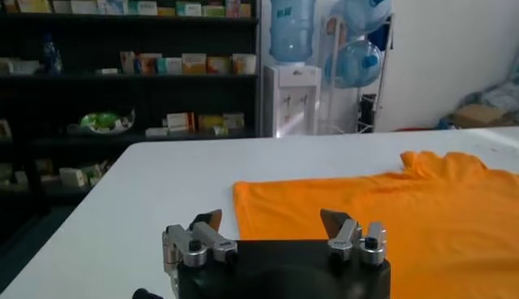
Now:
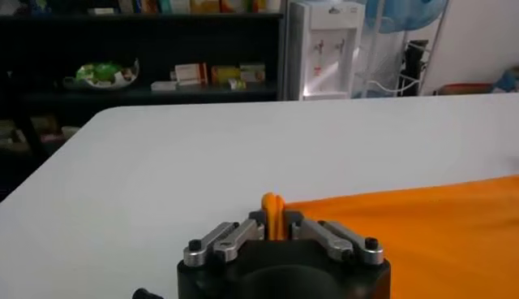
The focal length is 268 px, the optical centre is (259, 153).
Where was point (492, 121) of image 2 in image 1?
[375, 148]
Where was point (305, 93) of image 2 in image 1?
[278, 136]
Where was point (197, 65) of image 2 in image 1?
[186, 114]
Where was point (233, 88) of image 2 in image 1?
[217, 133]
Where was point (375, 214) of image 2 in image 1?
[291, 190]
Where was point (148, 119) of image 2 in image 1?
[163, 150]
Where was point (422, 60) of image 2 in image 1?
[373, 109]
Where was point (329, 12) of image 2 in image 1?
[293, 74]
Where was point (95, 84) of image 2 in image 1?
[96, 130]
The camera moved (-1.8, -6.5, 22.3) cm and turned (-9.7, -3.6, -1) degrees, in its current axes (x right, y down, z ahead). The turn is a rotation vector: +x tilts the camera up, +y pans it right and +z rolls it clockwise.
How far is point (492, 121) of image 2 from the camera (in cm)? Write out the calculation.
In image 1: (375, 148)
Lens distortion: small
With the camera's turn undone = (375, 148) rotated by (9.7, 3.6, 1) degrees = (398, 103)
Shift in x = 398 − 492 = -94 px
Pixels from centre = 398 − 259 = 139 px
Depth = (focal length × move right − pixels from centre × move ahead) ÷ shift = (268 × (-1.8) − 139 × 22.3) ÷ (-94) = (-482.4 − 3099.7) ÷ (-94) = -3582.1 ÷ (-94) = 38.1 cm
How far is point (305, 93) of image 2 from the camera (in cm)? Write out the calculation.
In image 1: (278, 136)
Lens distortion: small
With the camera's turn undone = (278, 136) rotated by (9.7, 3.6, 1) degrees = (296, 90)
Shift in x = 296 − 305 = -9 px, too small to triangulate
Depth by eye ≈ 141.5 cm
